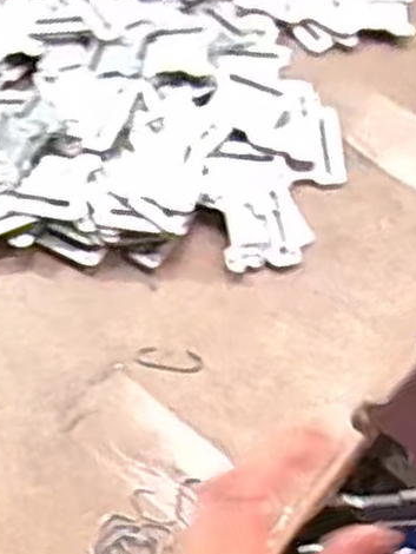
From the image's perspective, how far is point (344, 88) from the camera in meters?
0.59

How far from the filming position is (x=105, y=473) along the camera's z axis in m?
0.46

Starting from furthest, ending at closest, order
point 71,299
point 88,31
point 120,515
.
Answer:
point 88,31 > point 71,299 > point 120,515

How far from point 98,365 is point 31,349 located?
0.04 metres

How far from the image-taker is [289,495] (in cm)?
46.2

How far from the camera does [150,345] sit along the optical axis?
497mm

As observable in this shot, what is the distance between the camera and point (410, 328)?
1.649 ft

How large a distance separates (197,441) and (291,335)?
0.09m

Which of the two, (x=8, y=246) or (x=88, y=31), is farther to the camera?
(x=88, y=31)

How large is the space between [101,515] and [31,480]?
1.74 inches

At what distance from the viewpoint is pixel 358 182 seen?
544 mm

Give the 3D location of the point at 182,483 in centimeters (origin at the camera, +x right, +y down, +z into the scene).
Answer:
(-1.4, 11.0, 45.6)

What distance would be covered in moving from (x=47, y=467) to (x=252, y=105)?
9.65 inches

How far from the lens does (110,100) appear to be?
0.53m

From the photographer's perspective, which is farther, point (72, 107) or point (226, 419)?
point (72, 107)

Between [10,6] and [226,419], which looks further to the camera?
[10,6]

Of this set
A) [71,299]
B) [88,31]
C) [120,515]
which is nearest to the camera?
[120,515]

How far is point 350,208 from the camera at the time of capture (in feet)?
1.76

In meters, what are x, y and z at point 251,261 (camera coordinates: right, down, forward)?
(0.025, -0.009, 0.515)

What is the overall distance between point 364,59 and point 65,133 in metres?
0.20

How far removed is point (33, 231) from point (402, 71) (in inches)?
10.40

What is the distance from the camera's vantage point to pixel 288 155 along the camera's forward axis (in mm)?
537

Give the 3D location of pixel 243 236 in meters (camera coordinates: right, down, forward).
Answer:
(0.021, -0.023, 0.517)
